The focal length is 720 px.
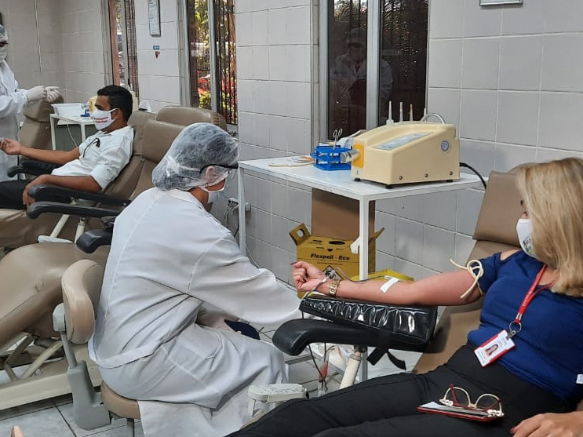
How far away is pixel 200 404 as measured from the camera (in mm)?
2082

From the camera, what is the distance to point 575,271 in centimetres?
158

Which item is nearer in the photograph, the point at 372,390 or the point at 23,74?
the point at 372,390

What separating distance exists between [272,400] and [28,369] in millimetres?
1232

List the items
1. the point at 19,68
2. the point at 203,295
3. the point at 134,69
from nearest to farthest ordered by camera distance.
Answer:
the point at 203,295
the point at 134,69
the point at 19,68

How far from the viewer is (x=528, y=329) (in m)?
1.64

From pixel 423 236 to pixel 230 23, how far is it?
84.1 inches

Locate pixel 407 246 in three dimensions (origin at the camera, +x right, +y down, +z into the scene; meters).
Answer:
(0.53, 0.13, 3.28)

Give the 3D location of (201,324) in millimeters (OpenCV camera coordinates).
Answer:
(-284, 333, 2257)

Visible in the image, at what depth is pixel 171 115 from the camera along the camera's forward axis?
3.56 m

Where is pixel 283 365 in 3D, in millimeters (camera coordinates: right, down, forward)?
(-24, 452, 2219)

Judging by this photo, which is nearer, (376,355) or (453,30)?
(376,355)

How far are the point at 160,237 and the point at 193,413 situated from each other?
530mm

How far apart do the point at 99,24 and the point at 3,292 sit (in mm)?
4567

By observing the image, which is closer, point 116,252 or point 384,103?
point 116,252

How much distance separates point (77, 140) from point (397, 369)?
369 centimetres

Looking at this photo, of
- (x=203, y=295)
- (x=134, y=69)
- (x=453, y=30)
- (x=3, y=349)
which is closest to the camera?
(x=203, y=295)

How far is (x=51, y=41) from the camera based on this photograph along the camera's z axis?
768 centimetres

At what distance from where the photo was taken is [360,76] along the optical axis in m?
3.54

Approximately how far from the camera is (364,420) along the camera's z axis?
1.63 metres

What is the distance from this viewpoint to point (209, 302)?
205cm

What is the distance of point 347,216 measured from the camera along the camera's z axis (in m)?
2.90

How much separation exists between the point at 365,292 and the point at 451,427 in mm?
572
